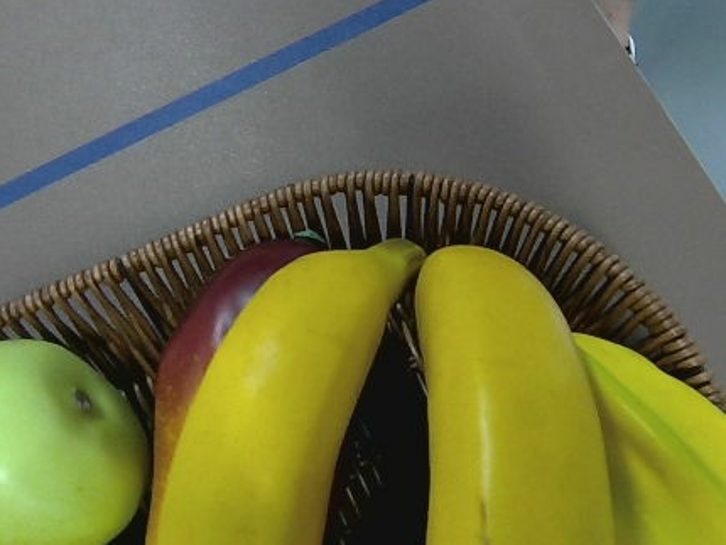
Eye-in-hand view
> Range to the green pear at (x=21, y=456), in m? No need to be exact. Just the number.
0.23
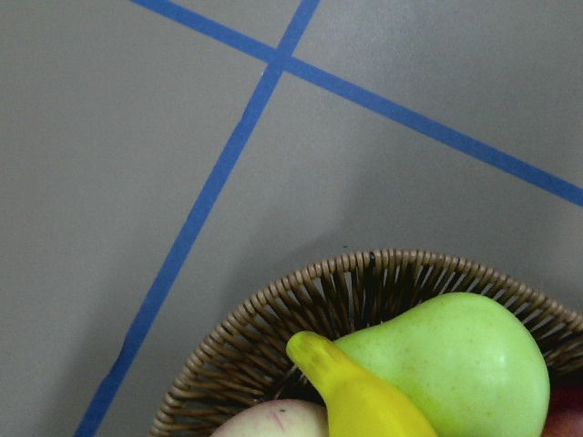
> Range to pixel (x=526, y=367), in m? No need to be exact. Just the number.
0.16
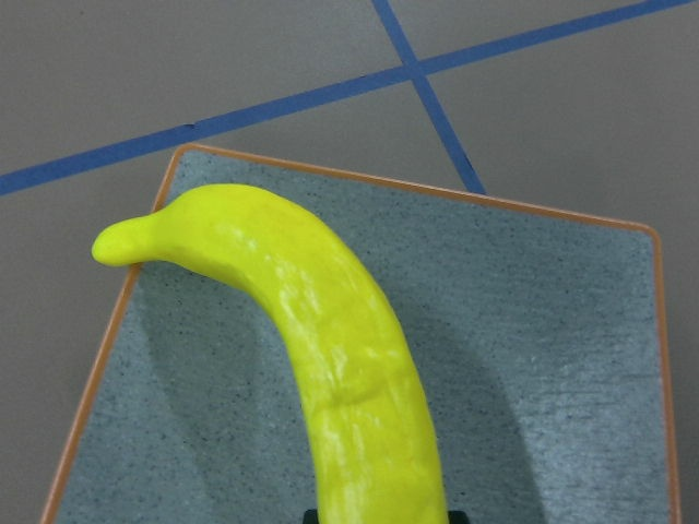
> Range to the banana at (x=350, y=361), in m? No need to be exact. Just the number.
0.13
